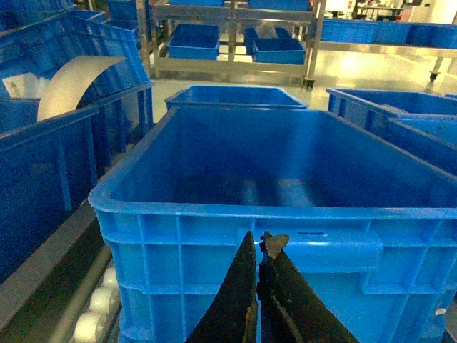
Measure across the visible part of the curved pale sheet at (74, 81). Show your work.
Physical size ≈ 16.6 cm
Opposite edges: (38, 119), (99, 56)
Size in pixels = sqrt((99 - 38)^2 + (119 - 56)^2) = 88 px
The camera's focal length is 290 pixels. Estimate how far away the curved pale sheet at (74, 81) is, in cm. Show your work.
Depth = focal length * physical size / size in pixels = 290 * 16.6 / 88 = 54.7 cm
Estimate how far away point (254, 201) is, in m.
0.561
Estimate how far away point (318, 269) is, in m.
0.205
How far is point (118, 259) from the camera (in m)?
0.219
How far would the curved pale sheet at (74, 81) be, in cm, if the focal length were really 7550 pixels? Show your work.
Depth = focal length * physical size / size in pixels = 7550 * 16.6 / 88 = 1424.2 cm
